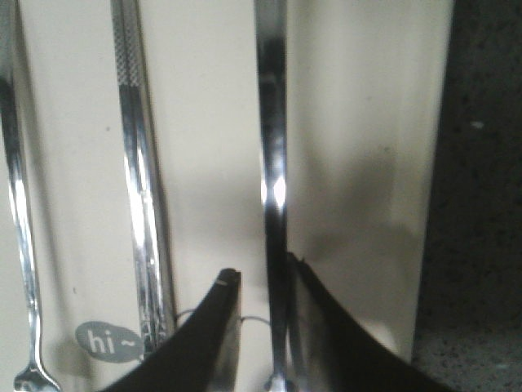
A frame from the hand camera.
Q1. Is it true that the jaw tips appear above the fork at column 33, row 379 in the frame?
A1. Yes.

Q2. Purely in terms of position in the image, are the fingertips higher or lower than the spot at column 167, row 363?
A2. Higher.

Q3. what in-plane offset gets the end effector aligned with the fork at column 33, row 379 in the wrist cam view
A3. 0.091 m left; 0.055 m down.

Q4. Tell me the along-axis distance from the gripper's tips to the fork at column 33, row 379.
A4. ~0.023 m.

